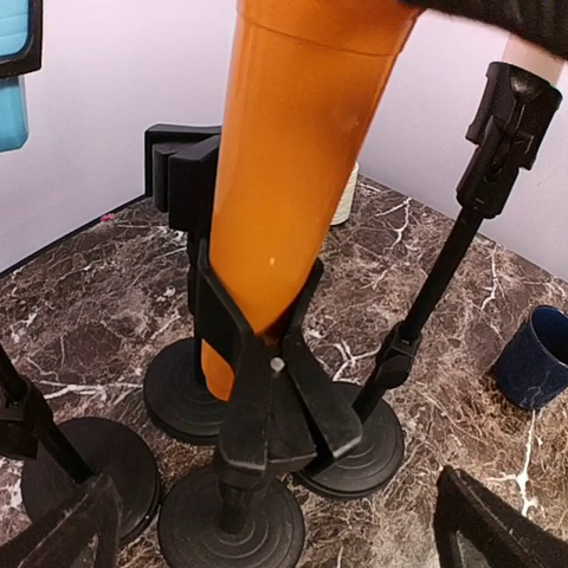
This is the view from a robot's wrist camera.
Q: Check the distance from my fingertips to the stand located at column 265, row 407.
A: 0.027 m
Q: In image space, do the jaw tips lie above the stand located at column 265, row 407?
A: no
